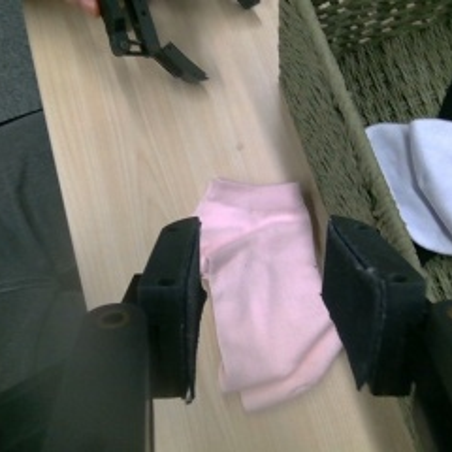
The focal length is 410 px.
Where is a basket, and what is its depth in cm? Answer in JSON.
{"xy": [370, 51], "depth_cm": 31.3}
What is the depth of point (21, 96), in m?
1.181
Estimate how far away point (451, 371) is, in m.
0.059
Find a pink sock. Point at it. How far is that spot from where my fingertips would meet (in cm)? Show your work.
Where the fingertips would meet: pixel (259, 249), depth ~ 11.2 cm
Pink sock: pixel (275, 332), depth ~ 27.2 cm
Forward = object depth - fingertip depth = 27.2 - 11.2 = 16.0 cm
Right of the fingertips ~ 2.4 cm
Down from the fingertips ~ 6.5 cm
Straight-line distance = sqrt(forward**2 + right**2 + down**2) = sqrt(16.0**2 + 2.4**2 + 6.5**2) = 17.4 cm
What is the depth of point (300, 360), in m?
0.270
